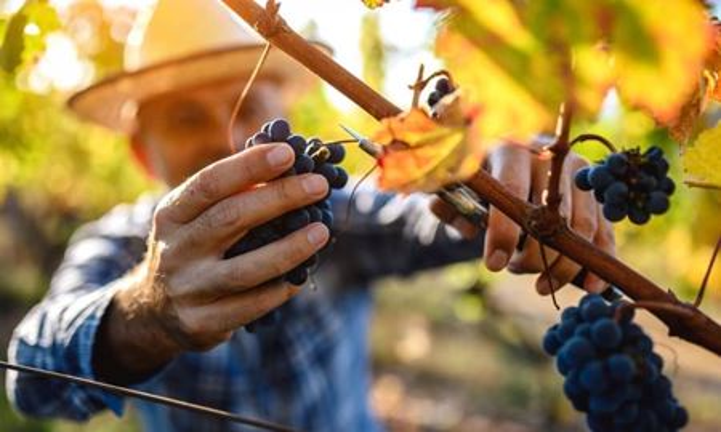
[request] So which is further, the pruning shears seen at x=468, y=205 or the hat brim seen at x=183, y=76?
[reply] the hat brim
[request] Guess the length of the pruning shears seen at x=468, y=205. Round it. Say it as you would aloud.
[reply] nineteen centimetres
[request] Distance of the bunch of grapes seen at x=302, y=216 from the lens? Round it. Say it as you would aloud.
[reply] eighty-four centimetres
